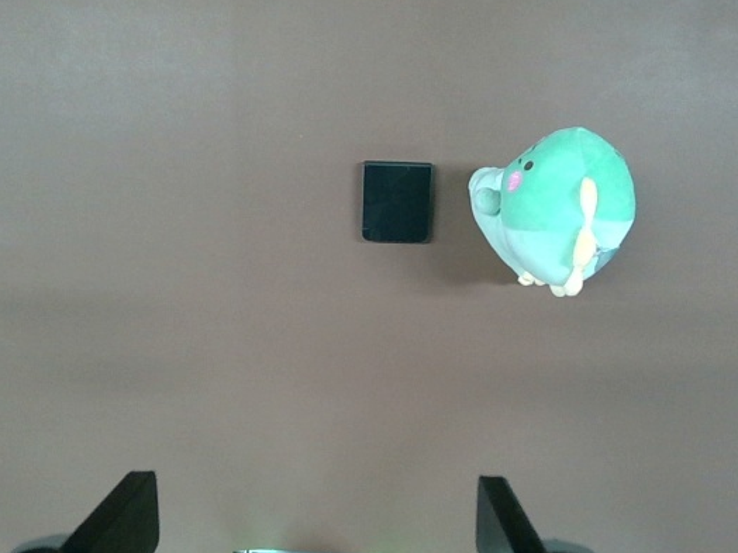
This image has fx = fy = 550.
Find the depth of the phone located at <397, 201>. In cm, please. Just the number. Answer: 58.4
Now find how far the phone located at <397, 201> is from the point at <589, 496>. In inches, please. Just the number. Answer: 17.0
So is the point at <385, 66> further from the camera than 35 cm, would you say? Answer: Yes
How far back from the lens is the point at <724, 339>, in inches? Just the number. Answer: 24.3
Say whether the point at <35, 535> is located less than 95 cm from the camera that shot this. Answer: Yes
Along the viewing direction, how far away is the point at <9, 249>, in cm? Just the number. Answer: 61.3
